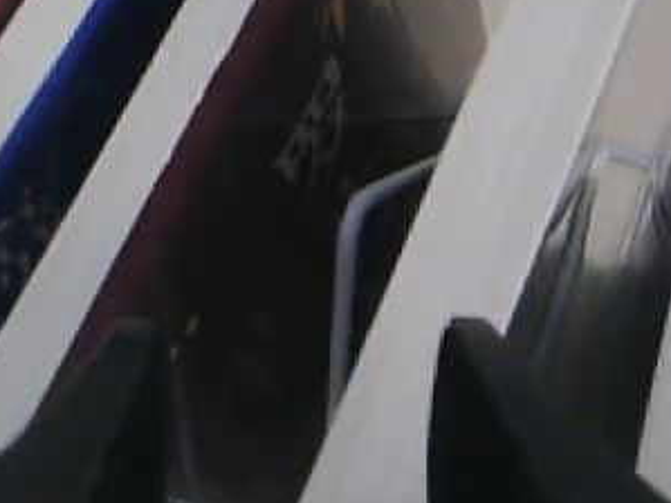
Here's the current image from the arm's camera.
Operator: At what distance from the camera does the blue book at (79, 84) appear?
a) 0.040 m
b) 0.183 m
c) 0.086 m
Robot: b
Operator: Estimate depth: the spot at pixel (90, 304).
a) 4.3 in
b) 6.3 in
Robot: b
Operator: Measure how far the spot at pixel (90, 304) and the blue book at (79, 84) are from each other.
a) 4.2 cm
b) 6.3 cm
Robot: a
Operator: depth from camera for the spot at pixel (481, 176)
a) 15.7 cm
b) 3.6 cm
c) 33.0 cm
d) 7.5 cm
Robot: a
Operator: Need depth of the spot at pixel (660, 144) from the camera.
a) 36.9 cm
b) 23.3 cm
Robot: a
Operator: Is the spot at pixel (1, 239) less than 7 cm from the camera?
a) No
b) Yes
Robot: a
